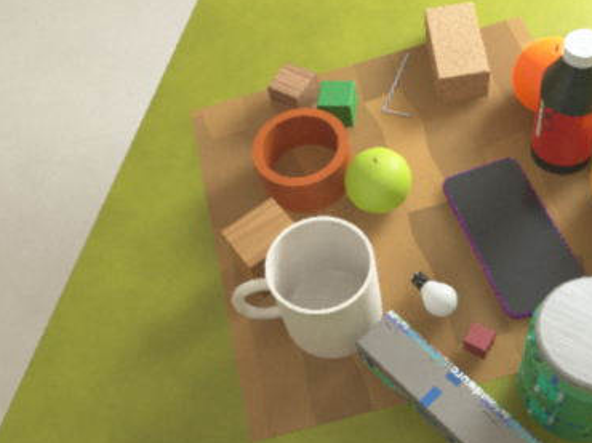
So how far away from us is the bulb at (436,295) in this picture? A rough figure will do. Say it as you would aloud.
six hundred thirty-six millimetres

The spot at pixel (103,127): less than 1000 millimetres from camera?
no

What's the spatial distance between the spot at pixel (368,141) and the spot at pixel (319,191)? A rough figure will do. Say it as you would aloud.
ninety-eight millimetres

